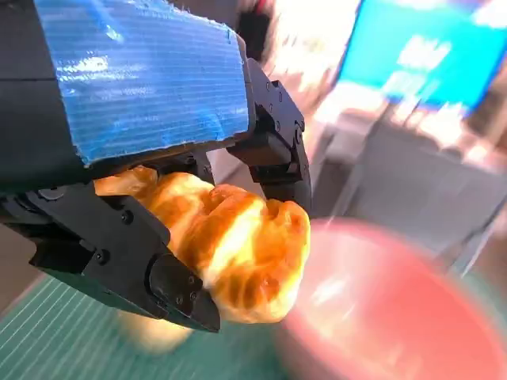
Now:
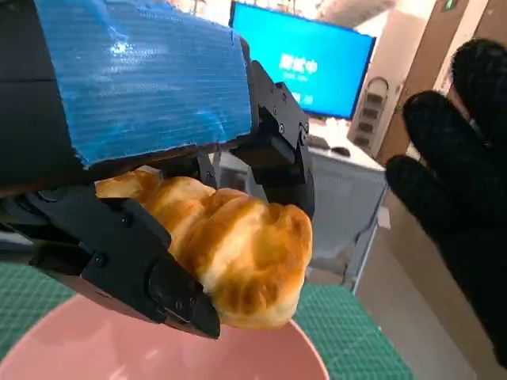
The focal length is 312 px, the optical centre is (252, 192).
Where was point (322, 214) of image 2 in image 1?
[429, 211]
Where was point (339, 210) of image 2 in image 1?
[449, 209]
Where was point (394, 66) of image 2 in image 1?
out of view
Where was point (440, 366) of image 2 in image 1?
out of view
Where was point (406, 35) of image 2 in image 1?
out of view
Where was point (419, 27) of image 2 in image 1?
out of view
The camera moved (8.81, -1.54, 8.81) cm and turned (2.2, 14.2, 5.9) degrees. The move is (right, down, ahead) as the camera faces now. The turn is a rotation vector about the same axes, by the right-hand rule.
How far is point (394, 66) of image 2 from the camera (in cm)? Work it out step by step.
In image 1: out of view, so can't triangulate
Depth by eye ≈ 415.5 cm
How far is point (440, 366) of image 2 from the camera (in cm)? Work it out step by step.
In image 1: out of view, so can't triangulate
Depth by eye ≈ 142.7 cm
